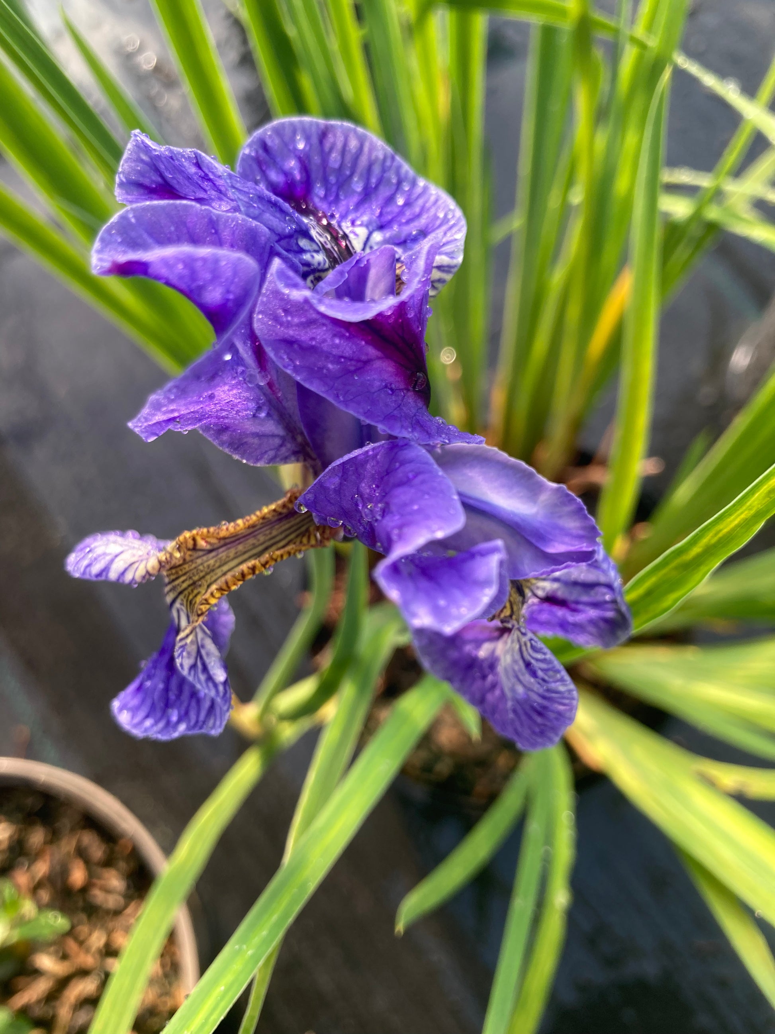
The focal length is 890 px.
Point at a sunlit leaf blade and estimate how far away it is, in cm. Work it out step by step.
Pixel: (638, 338)
Endpoints: (614, 549), (664, 77)
Span in pixels = √((664 - 614)² + (549 - 77)²) = 475 px
Physical span ≈ 16.0 cm
Depth = focal length · physical span / span in pixels = 890 · 16.0 / 475 = 30.0 cm
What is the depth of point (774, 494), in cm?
20.0
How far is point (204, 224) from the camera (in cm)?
19.5
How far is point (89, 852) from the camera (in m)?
0.414
